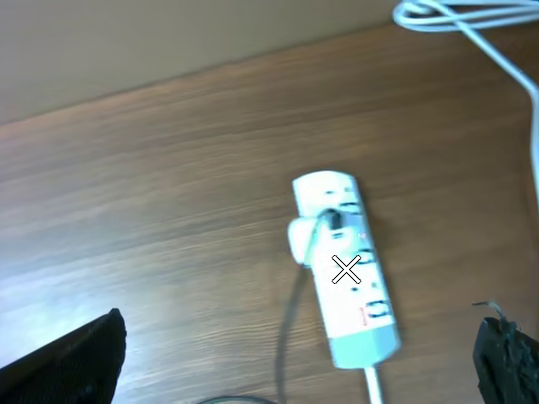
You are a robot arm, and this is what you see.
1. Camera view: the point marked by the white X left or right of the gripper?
right
